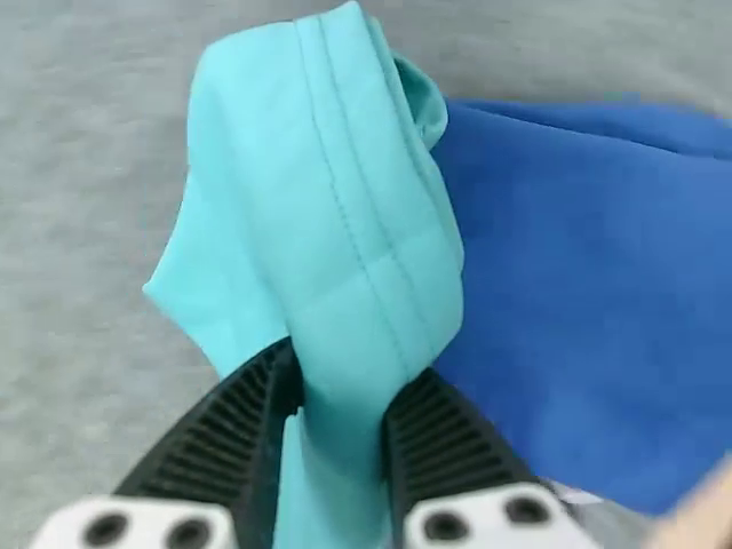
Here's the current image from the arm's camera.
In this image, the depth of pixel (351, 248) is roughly 11.1 cm.
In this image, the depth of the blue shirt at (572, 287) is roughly 22.3 cm.
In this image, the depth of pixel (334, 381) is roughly 11.4 cm.
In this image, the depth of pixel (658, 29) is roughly 23.1 cm.
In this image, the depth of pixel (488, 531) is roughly 7.3 cm.
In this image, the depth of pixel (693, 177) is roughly 22.1 cm.
